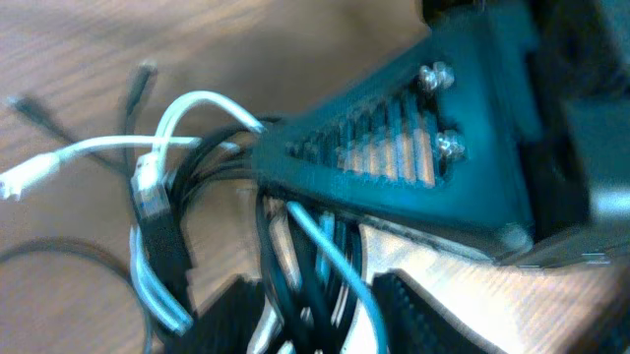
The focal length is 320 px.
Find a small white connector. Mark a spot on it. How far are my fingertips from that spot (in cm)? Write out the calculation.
Where the fingertips would meet: at (314, 291), depth ~ 9.5 cm
Small white connector: at (40, 166), depth ~ 24.3 cm
Forward = object depth - fingertip depth = 24.3 - 9.5 = 14.8 cm
Right of the fingertips ~ -21.3 cm
Down from the fingertips ~ -4.3 cm
Distance = sqrt(forward**2 + right**2 + down**2) = sqrt(14.8**2 + (-21.3)**2 + (-4.3)**2) = 26.3 cm
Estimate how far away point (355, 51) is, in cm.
28.8
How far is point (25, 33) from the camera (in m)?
0.264
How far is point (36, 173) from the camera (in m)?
0.242
